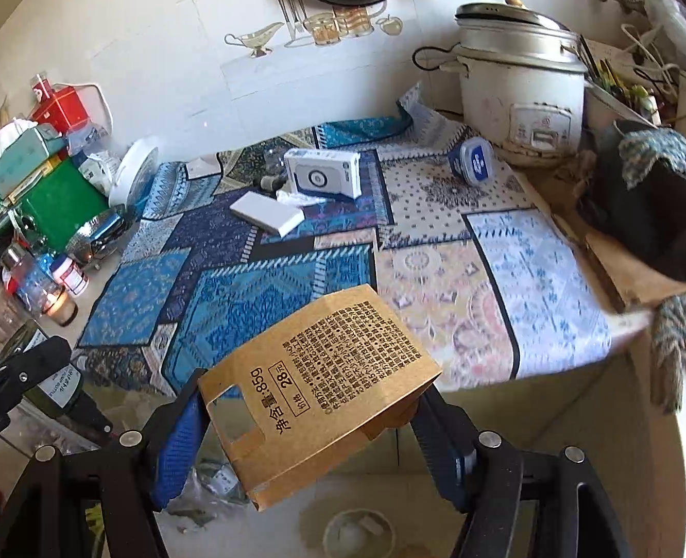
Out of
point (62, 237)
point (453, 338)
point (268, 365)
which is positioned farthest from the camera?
point (62, 237)

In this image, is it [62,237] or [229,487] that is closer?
[62,237]

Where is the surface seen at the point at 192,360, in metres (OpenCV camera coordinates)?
(-0.175, 0.095, 0.331)

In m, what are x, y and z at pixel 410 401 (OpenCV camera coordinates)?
(0.022, 0.038, 0.092)

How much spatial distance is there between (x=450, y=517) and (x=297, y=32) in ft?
4.17

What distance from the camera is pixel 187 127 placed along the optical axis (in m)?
0.65

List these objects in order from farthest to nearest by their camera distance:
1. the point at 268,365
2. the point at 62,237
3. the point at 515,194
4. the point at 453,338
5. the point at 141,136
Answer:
the point at 141,136 → the point at 62,237 → the point at 515,194 → the point at 453,338 → the point at 268,365

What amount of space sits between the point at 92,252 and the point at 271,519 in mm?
915

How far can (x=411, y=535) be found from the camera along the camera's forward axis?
0.67 meters

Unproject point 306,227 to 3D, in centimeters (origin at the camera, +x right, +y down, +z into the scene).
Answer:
(-5.4, -7.6, 46.6)

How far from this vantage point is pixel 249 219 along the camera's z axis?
1.646 ft

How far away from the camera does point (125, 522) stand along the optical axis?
0.04 meters

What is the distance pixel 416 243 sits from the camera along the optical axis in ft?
1.29

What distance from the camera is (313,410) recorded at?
0.08m

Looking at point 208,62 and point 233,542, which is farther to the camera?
point 233,542

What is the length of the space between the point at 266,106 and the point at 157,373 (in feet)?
1.94

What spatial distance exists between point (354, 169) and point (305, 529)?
0.97 meters

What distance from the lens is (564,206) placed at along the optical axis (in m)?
0.37

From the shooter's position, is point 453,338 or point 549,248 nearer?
point 453,338

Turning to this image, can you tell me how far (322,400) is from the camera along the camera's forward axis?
78 mm

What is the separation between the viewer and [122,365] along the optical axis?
34.4 cm

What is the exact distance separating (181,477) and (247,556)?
3.440 feet

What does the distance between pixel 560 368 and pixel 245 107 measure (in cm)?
74.7
